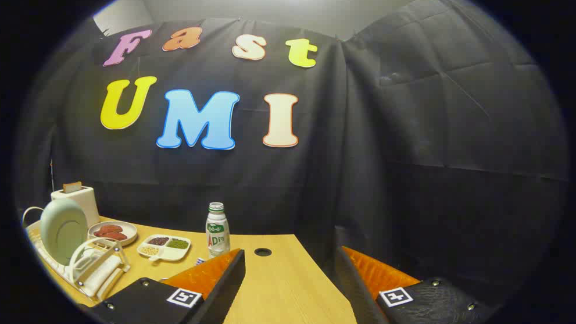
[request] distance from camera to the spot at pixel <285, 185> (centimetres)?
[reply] 87 centimeters
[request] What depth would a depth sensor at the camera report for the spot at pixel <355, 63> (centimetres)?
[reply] 93 centimeters
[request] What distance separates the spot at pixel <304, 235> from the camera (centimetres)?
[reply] 87 centimeters
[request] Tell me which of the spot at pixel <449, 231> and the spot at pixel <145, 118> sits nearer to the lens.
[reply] The spot at pixel <449, 231>
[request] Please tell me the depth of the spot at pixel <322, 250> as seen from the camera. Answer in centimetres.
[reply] 87 centimeters
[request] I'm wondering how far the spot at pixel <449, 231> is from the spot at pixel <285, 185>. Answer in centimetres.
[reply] 72 centimeters
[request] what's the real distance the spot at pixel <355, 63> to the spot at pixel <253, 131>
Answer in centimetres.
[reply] 75 centimeters
